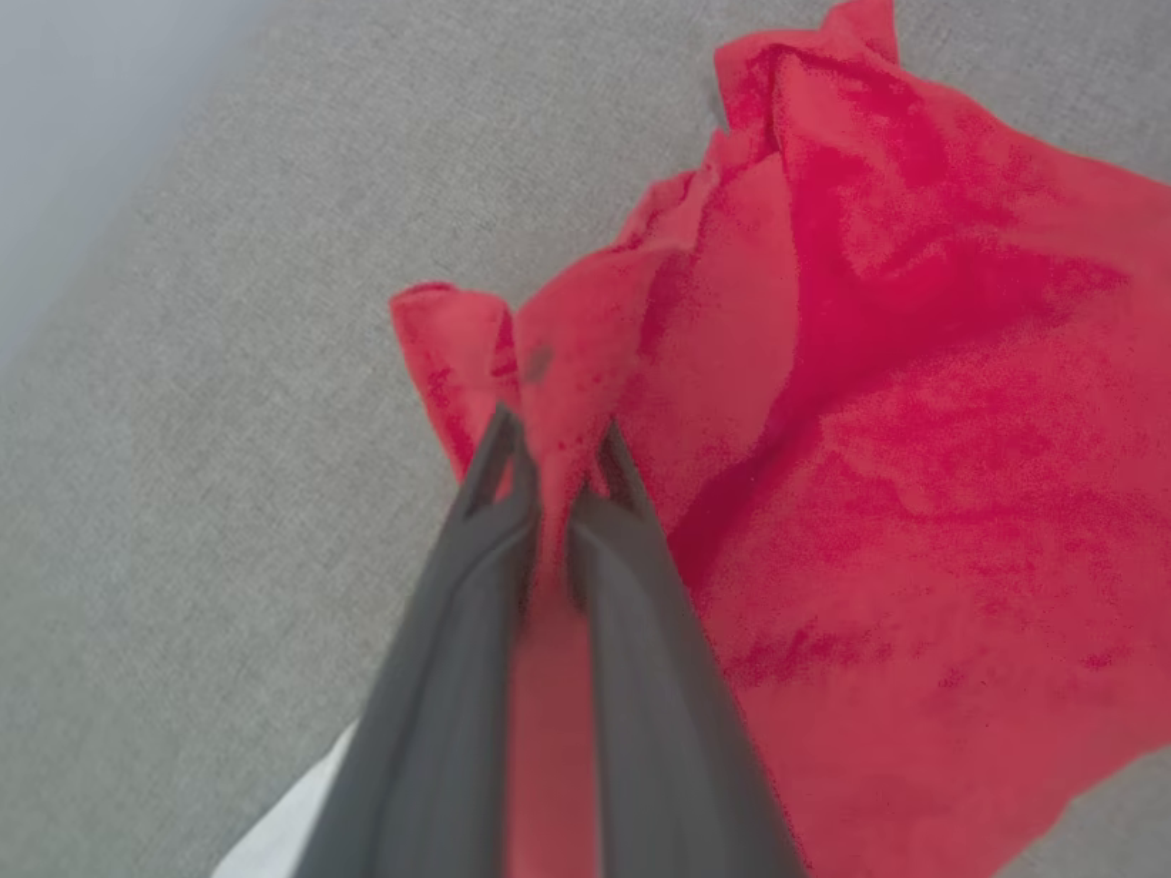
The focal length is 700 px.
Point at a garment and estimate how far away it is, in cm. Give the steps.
Position in the image: (1059, 466)
Opposite edges: (686, 173), (1090, 784)
Size in the image = sqrt((1090 - 686)**2 + (784 - 173)**2) = 732 px
Real size ~ 22.3 cm
Depth = focal length * real size / size in the image = 700 * 22.3 / 732 = 21.3 cm
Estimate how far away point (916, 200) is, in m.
0.222
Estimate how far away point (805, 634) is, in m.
0.199
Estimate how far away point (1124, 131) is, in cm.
22.9
